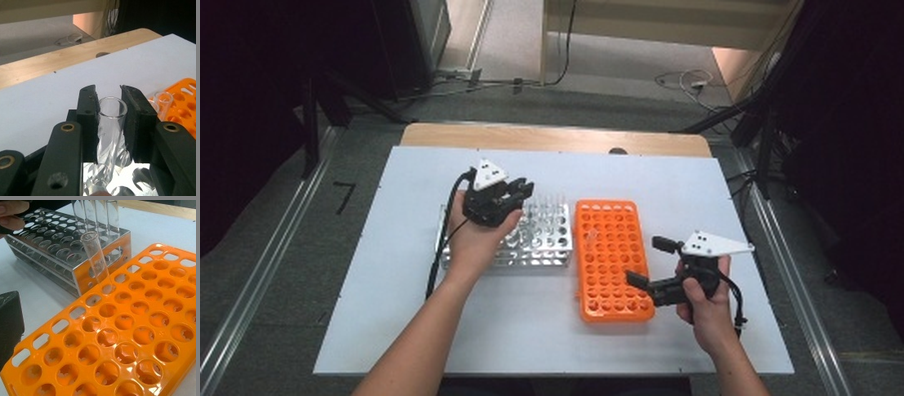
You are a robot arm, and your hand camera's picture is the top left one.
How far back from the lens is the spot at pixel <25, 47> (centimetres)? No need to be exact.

170 centimetres

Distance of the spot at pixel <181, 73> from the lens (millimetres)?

387 millimetres

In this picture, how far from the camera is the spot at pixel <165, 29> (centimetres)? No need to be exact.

126 centimetres

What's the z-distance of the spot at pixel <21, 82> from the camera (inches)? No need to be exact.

13 inches

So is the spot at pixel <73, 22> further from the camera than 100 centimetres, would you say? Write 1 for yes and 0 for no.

1

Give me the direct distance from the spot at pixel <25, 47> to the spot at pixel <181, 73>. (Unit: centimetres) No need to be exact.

165 centimetres

